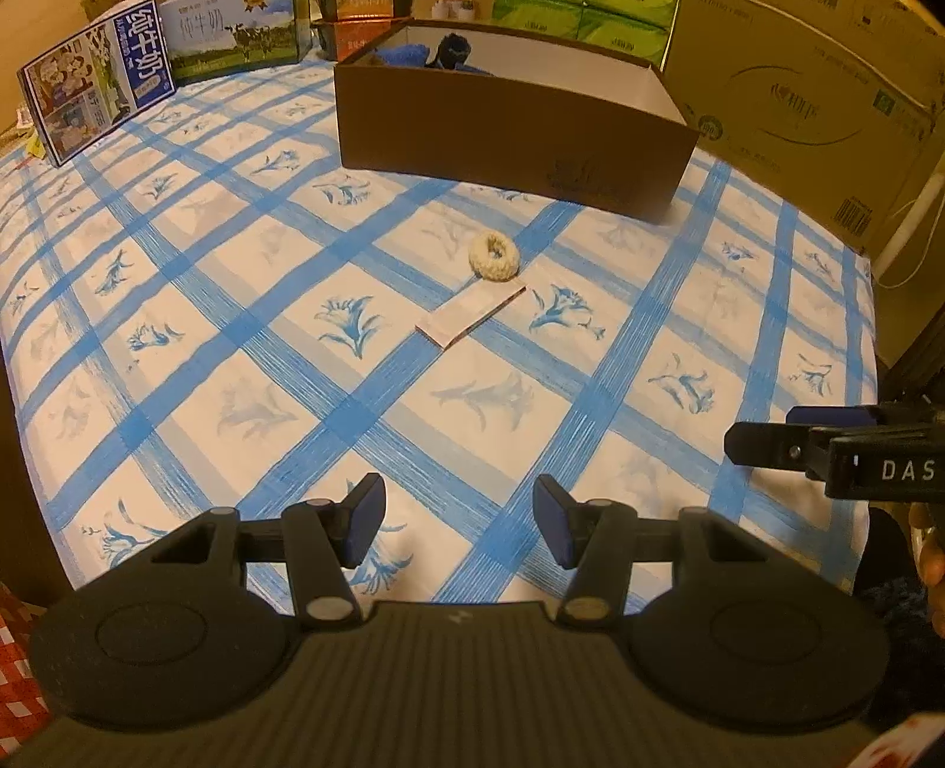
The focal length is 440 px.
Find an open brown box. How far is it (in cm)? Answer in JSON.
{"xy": [507, 147], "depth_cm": 37.2}
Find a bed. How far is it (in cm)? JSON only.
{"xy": [176, 308], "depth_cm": 30.5}
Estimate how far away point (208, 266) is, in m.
0.332
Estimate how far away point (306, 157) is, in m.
0.427
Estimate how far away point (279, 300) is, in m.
0.316
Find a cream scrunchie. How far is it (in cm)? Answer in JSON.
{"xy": [493, 256], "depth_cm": 35.1}
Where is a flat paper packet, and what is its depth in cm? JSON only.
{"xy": [469, 312], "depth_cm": 31.4}
